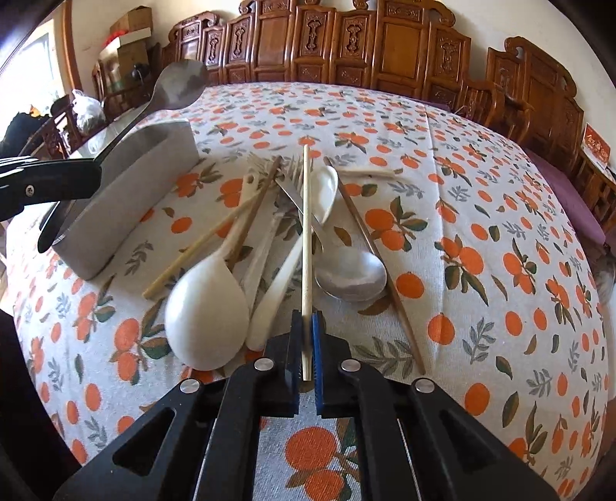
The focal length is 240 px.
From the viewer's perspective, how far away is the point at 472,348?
0.390 feet

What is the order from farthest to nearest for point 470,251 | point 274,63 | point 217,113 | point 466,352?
1. point 274,63
2. point 217,113
3. point 470,251
4. point 466,352

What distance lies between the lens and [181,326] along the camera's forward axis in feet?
0.36

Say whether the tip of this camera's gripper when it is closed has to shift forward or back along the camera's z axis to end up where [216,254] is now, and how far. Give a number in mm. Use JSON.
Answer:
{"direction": "forward", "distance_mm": 36}

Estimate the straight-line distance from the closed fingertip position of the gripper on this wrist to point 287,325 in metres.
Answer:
0.01

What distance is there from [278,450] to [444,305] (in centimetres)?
13.5

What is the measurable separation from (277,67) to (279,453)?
1518 mm

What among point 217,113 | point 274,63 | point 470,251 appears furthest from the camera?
point 274,63

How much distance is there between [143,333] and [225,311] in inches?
2.90

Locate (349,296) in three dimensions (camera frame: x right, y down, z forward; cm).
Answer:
(2.4, 2.1, 13.3)

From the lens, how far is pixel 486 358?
11.3cm

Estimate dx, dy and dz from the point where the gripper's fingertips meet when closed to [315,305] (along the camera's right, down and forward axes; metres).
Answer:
(0.004, -0.009, 0.013)

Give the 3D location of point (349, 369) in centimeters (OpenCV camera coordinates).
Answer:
(1.5, 3.8, 7.5)

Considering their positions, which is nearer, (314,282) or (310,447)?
(310,447)

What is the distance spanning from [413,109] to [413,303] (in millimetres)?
481

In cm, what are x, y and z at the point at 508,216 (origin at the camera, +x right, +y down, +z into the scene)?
(23.5, -5.1, 19.9)

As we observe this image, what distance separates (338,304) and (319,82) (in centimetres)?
132.0

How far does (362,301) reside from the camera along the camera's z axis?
0.14 m

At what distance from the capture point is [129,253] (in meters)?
0.17

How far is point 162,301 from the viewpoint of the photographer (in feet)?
0.47

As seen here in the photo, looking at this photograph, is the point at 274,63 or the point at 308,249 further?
the point at 274,63

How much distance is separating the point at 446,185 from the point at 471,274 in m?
0.12

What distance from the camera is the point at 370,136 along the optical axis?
292 mm

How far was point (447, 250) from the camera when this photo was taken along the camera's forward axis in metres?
0.17

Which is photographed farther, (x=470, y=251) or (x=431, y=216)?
(x=431, y=216)

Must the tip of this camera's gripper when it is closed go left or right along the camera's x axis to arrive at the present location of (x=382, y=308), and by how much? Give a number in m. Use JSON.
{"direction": "right", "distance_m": 0.046}

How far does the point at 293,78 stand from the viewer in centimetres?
103.7
